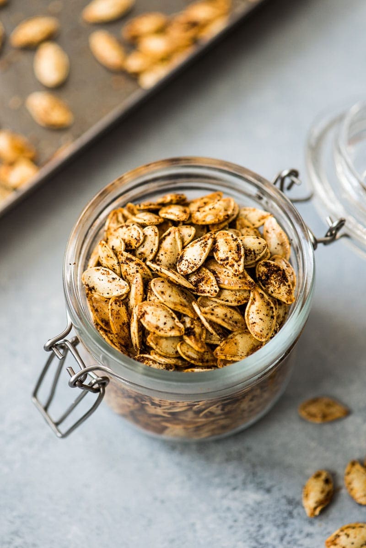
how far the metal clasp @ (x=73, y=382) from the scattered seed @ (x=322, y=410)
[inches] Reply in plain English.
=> Approximately 5 inches.
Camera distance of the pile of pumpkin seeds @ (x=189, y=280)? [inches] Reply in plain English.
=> That's 11 inches.
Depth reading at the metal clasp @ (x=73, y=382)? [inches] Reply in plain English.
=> Roughly 11 inches from the viewpoint.
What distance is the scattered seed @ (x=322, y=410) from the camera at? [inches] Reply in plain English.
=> 13 inches, roughly.
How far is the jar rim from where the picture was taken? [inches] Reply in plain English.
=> It's roughly 10 inches from the lens.
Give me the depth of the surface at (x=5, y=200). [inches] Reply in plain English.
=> Around 14 inches.
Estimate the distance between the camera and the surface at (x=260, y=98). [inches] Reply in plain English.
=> 16 inches or so.
